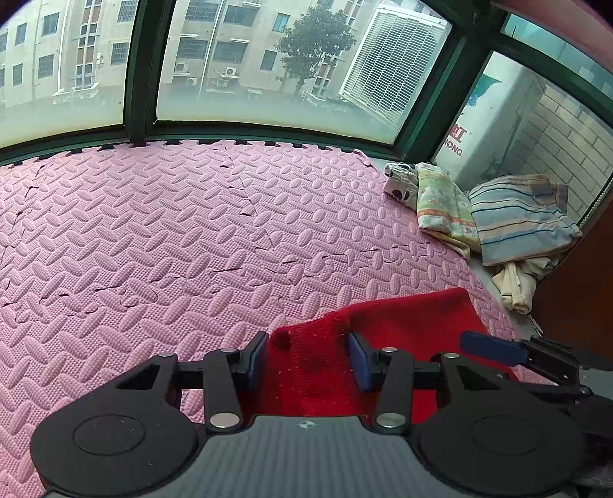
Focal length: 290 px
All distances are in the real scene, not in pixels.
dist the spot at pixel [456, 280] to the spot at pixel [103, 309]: 420 millimetres
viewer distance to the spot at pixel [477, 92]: 664 millimetres
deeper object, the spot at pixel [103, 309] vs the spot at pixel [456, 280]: The spot at pixel [456, 280]
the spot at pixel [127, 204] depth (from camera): 272 millimetres
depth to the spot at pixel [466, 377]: 80 millimetres
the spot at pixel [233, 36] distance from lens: 339 millimetres
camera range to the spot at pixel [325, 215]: 371 millimetres
